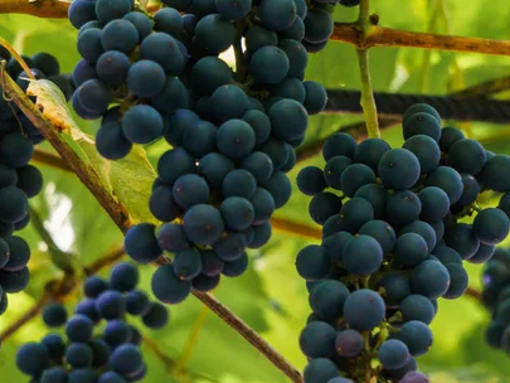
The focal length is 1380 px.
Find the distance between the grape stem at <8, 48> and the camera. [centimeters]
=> ~66.6cm
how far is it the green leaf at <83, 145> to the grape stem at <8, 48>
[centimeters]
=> ~6.1cm
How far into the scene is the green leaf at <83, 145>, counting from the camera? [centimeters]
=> ~65.6cm
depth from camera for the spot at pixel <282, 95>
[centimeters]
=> ~59.8cm
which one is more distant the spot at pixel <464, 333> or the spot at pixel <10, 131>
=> The spot at pixel <464, 333>
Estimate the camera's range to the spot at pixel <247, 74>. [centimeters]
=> ~60.2cm
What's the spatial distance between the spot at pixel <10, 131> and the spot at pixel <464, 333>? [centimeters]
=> ~60.8cm
